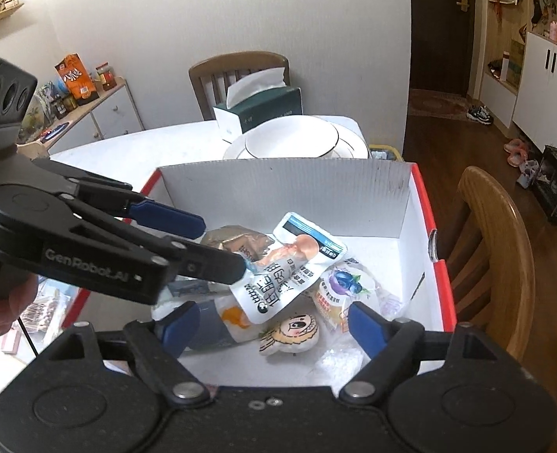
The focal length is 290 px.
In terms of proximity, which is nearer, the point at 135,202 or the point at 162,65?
the point at 135,202

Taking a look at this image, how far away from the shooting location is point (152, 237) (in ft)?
0.382

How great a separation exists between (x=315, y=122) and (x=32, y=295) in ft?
1.171

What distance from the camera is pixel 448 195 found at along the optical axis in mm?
1409

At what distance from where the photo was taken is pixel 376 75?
104.3cm

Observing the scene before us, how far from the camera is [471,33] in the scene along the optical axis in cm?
180.6

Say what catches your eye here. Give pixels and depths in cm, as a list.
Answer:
- gold packet (235,237): 27.8 cm
- cartoon-face bun (291,333): 22.2 cm
- blueberry pastry pack (344,288): 23.0 cm
- silver chicken pouch (293,268): 25.5 cm
- bowl (293,143): 37.6 cm
- green tissue box (262,104): 47.2 cm

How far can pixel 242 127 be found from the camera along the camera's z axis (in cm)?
46.7

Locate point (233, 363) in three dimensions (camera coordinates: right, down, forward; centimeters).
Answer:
(-4.2, 12.7, 24.6)

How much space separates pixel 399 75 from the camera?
3.344 feet

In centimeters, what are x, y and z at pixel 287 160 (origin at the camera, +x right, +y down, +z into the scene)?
(0.9, -6.4, 27.7)

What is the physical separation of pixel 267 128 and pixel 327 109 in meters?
0.933

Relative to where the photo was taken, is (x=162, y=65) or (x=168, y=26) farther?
(x=162, y=65)

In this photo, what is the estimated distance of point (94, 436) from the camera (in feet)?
0.109

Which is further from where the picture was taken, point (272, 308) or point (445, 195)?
point (445, 195)

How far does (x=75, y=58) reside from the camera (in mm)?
845

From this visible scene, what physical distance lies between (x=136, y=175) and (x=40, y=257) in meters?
0.486

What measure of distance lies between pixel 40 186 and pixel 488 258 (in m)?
0.474
